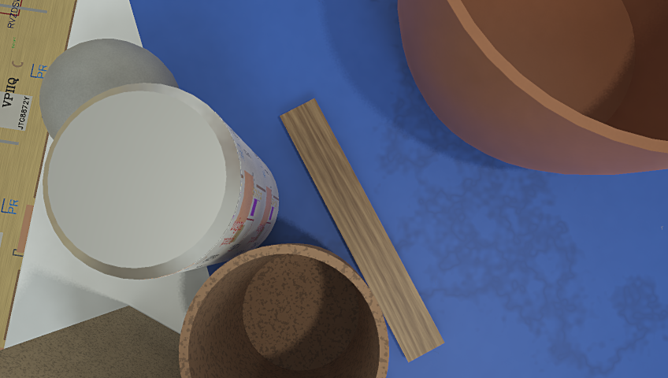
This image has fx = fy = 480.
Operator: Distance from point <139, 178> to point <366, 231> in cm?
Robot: Around 14.0 cm.
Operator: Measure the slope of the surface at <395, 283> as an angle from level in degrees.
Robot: Around 0°.
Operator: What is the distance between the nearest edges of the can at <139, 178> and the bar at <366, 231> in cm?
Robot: Around 1.9 cm.
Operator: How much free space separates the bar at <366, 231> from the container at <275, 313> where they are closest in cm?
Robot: Around 0.4 cm.
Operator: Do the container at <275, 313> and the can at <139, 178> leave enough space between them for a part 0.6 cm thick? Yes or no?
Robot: No.
